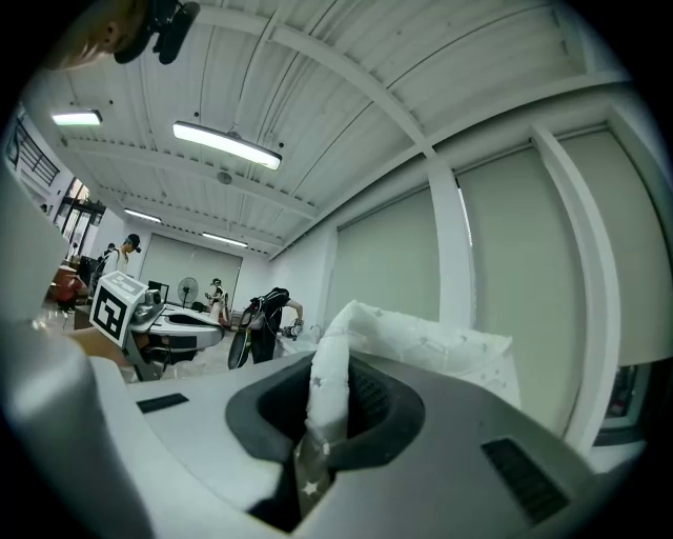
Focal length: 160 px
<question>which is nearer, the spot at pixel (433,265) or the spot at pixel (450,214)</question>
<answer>The spot at pixel (450,214)</answer>
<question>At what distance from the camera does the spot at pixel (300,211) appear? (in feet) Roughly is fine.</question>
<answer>8 feet</answer>
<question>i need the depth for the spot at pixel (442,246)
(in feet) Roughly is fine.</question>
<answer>3 feet</answer>
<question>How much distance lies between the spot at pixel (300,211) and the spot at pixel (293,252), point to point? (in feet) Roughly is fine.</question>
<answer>4 feet</answer>
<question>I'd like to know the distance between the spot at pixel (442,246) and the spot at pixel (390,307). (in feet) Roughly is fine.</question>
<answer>2 feet</answer>
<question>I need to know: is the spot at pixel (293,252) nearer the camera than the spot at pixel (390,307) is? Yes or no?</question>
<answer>No</answer>
